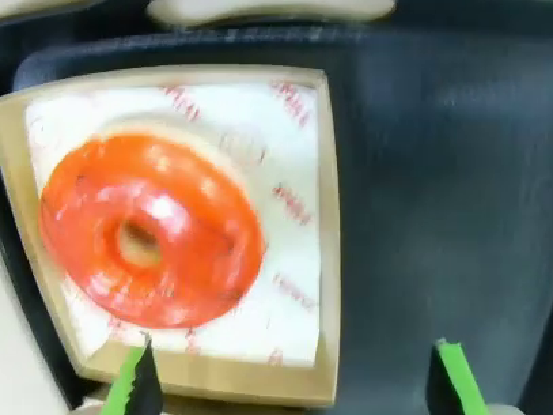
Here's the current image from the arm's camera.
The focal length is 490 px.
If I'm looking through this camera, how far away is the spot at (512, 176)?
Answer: About 18.1 cm.
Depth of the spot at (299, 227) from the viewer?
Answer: About 18.4 cm.
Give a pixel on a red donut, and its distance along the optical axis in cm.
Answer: (150, 229), 18.0 cm
